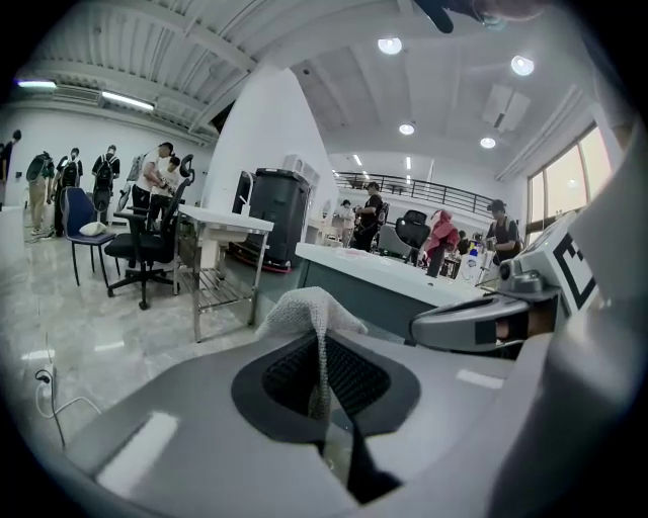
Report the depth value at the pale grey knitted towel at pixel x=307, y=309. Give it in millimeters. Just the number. 103
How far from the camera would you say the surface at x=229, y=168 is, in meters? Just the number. 1.188
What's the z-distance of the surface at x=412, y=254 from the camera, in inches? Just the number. 60.8
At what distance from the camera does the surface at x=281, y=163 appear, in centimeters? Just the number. 255.2
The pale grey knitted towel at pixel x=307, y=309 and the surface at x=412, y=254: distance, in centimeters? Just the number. 179.4
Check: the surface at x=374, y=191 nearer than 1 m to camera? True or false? False.
